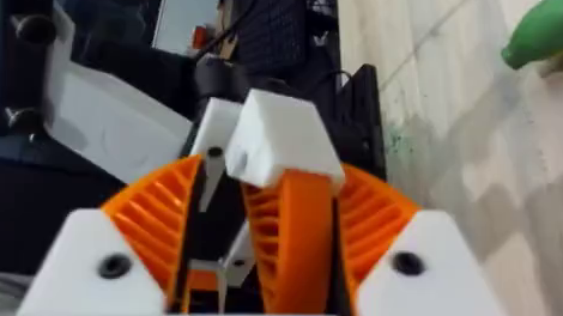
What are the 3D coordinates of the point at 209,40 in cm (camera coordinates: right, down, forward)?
(-38.3, -62.4, 227.2)

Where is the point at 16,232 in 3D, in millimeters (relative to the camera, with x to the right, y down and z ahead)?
(-1029, 291, 1639)

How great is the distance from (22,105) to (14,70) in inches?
0.96

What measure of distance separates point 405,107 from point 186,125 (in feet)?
0.724

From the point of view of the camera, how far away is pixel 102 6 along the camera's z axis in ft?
8.566

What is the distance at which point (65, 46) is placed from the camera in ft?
0.776

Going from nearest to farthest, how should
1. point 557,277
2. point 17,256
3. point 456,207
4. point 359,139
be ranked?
point 557,277 → point 456,207 → point 359,139 → point 17,256

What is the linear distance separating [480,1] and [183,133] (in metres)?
0.244

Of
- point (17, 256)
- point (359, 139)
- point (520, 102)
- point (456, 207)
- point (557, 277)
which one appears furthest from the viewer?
point (17, 256)

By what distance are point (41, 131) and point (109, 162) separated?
4.9cm

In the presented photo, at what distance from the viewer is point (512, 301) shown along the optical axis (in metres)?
0.264

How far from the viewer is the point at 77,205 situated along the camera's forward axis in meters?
1.754

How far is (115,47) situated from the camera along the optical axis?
28.2 cm

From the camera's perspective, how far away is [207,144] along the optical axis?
0.732 ft

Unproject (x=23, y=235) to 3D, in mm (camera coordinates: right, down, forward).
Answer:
(-1004, 302, 1647)

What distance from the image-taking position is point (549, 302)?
24.3 centimetres

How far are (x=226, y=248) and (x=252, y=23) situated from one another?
0.779 meters

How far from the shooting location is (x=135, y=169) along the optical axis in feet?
0.854

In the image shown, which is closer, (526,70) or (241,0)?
(526,70)

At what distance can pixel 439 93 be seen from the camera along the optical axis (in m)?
0.359

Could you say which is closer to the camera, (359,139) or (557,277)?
(557,277)

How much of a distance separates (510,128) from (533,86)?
2.8 cm

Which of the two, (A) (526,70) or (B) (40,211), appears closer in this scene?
(A) (526,70)
